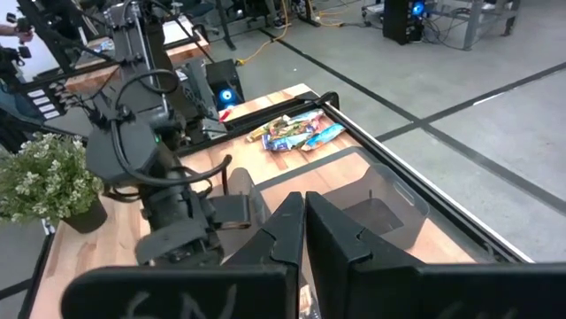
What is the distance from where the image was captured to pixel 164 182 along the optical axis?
27.9cm

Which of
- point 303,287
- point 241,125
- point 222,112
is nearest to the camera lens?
point 303,287

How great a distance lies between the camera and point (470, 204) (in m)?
1.511

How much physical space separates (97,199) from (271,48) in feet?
12.462

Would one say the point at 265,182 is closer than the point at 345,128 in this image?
Yes

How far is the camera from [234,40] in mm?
4624

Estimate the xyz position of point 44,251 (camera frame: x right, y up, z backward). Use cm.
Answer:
(-49.6, -19.5, -59.9)

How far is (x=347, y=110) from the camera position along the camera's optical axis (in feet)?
8.015

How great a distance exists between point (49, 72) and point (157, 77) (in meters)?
1.745

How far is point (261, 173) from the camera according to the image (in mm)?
682

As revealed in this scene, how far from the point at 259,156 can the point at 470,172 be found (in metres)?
1.505

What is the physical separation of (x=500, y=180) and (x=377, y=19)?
10.619 ft

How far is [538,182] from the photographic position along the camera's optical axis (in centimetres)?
155.5

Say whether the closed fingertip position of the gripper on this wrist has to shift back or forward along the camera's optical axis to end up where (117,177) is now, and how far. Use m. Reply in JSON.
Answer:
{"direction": "forward", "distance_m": 0.144}

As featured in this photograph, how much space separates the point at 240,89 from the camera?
2199 mm

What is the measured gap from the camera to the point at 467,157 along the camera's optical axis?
1787 mm

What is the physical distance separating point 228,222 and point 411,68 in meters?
3.026

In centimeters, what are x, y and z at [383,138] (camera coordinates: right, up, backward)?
(72.5, 13.7, -206.1)

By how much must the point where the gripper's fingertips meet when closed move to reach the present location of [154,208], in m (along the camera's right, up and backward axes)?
(-0.145, -0.035, -0.194)

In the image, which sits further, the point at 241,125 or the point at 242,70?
the point at 242,70

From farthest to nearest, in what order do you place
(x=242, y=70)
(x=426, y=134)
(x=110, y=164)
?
(x=242, y=70)
(x=426, y=134)
(x=110, y=164)

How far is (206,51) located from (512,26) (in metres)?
3.318

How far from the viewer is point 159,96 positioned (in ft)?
1.122

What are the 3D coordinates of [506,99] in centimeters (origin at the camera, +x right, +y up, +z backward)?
(173.1, 44.7, -220.5)

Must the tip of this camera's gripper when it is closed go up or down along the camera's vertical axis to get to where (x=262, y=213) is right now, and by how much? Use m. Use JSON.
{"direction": "down", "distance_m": 0.093}

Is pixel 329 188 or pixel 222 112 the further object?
pixel 222 112

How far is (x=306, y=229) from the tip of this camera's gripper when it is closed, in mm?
15
